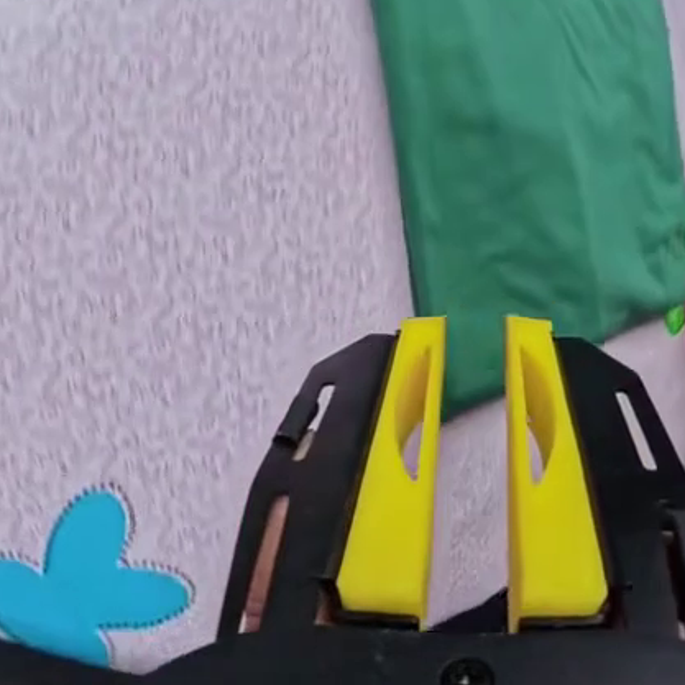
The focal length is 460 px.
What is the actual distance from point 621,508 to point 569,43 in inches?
13.75

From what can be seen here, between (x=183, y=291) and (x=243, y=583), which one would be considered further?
(x=183, y=291)

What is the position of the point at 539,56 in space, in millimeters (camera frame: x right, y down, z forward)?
(125, -198, 258)

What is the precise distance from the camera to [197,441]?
0.20 metres

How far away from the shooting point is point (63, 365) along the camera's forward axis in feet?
0.57

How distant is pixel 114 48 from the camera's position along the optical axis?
6.53 inches

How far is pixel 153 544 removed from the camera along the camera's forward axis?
197 mm

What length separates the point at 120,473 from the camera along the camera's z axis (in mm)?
189

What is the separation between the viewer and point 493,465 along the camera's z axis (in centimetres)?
28.2

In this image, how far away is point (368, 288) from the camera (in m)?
0.23

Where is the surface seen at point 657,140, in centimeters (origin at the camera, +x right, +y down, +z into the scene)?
(28.4, -19.2, 33.3)

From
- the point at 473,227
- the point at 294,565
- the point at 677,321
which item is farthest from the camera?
the point at 677,321

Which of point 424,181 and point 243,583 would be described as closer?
point 243,583

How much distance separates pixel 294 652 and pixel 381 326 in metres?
0.20

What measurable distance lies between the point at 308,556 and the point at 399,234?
19.4cm

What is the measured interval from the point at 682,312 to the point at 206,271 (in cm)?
48.2

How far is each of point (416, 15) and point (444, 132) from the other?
0.228 ft

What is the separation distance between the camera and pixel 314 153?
0.21 meters

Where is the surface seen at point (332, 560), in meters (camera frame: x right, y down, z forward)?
(-0.003, 0.034, 0.069)

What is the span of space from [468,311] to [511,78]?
15.2 cm

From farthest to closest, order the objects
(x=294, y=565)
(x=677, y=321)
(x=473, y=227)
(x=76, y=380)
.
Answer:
(x=677, y=321) > (x=473, y=227) > (x=76, y=380) > (x=294, y=565)

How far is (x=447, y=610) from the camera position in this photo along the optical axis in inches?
10.94

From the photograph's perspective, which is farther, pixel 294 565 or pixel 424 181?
pixel 424 181
